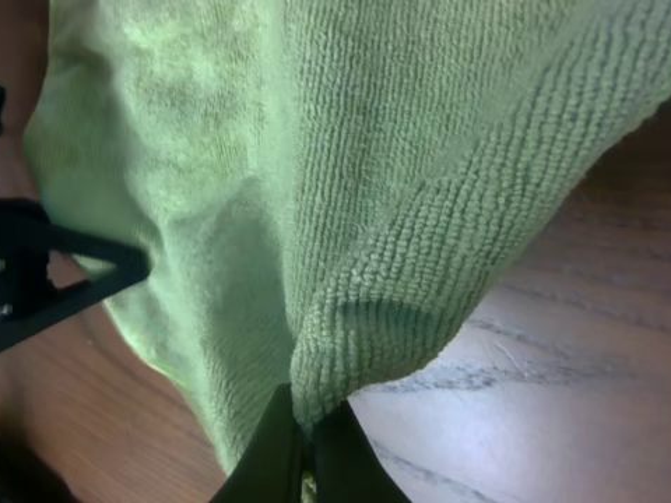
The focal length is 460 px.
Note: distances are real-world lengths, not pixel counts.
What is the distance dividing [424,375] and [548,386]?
0.128ft

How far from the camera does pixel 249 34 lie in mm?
159

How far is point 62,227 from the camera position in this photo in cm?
20.1

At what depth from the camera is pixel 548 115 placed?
0.304 feet

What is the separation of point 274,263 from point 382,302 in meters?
0.076

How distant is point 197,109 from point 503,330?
13.9 centimetres

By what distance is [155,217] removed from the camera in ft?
0.659

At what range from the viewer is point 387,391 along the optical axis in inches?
6.76

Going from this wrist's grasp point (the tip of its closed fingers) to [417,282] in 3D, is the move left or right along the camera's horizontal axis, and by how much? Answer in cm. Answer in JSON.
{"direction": "right", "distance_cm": 2.5}

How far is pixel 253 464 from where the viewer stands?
6.0 cm

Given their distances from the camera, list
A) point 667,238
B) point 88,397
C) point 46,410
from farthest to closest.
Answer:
point 46,410
point 88,397
point 667,238

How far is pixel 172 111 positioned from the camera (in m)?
0.184

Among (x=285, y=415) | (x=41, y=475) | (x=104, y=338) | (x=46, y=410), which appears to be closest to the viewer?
(x=285, y=415)

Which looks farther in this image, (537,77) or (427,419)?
(427,419)

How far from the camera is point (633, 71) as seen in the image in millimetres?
91

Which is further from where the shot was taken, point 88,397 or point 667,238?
point 88,397

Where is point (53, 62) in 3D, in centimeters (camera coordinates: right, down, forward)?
(-14.6, -9.8, 22.2)

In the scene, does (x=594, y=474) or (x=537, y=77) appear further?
(x=594, y=474)

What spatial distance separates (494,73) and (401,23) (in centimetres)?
3.2

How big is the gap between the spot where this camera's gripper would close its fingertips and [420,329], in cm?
3.2

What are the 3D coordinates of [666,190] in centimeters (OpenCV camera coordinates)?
(8.3, -1.5, 12.0)

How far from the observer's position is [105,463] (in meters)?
0.291

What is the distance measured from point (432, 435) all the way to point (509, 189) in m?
0.105

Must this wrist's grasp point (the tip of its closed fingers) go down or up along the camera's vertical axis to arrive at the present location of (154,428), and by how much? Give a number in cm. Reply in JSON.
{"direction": "down", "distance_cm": 6.8}

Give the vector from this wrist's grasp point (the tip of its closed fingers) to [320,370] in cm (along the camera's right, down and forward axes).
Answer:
(0.5, -1.2, -0.8)

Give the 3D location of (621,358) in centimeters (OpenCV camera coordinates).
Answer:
(7.9, 3.0, 13.2)

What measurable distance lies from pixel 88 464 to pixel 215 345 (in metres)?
0.219
